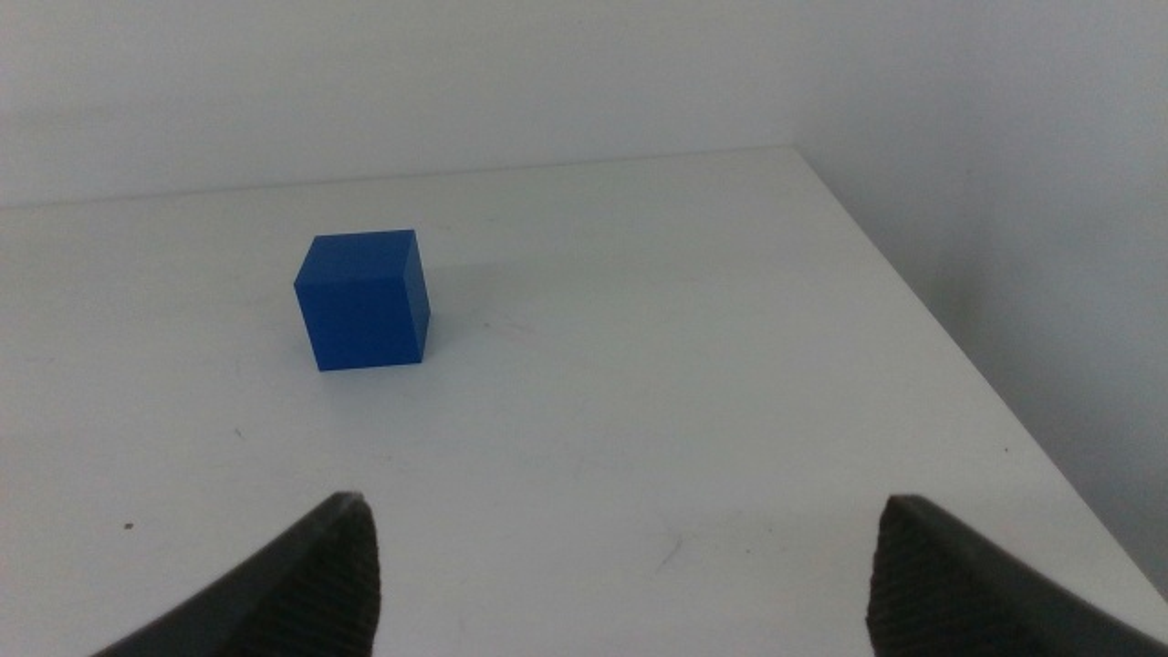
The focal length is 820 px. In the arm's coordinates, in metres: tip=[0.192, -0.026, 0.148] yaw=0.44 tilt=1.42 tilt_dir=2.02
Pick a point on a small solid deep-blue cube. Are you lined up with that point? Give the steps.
Small solid deep-blue cube: at (358, 285)
Where the gripper would land if it went straight down: below the image
Offset right in the image ≈ -0.117 m
Offset up in the image ≈ 0.258 m
Image right, in the arm's axes = (cos(yaw), sin(yaw)) = (cos(0.44), sin(0.44)) = (0.905, 0.426)
Image up, in the arm's axes = (-sin(yaw), cos(yaw)) = (-0.426, 0.905)
Move = offset right * image right + offset up * image up = -0.117 * (0.905, 0.426) + 0.258 * (-0.426, 0.905) = (-0.216, 0.184) m
New position = tip + move = (0.192, -0.026) + (-0.216, 0.184) = (-0.024, 0.158) m
Distance to move = sqrt((-0.216)^2 + 0.184^2) = 0.284 m
Lined up (within 0.02 m)? 0.284 >= 0.02, so no
